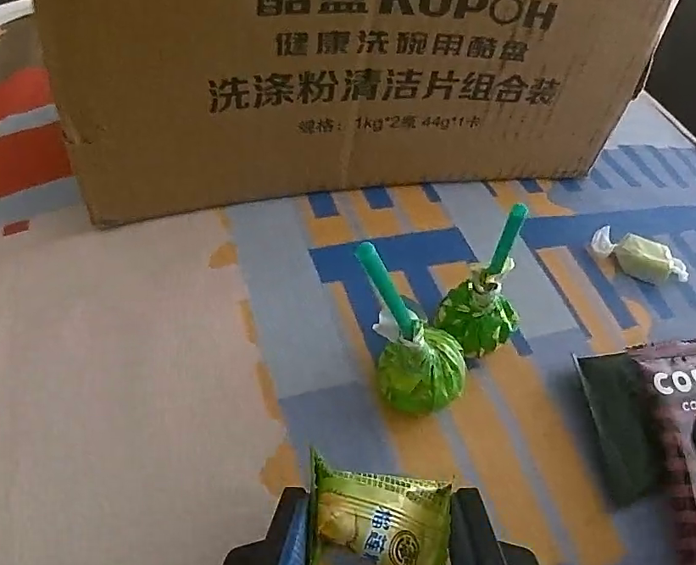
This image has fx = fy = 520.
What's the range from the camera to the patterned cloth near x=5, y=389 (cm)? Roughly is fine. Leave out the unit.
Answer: 15
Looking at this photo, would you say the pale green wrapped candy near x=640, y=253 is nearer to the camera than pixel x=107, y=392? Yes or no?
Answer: No
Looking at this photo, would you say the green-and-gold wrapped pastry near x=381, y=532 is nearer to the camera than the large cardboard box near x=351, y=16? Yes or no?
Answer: Yes
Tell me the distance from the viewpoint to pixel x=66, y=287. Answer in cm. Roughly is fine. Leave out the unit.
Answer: 17
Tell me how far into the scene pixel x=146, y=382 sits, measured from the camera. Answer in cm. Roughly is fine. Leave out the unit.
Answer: 15
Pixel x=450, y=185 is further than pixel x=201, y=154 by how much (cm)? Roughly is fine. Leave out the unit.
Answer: 5
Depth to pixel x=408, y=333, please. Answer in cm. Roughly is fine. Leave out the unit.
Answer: 12
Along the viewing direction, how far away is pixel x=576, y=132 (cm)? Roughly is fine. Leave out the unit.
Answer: 21
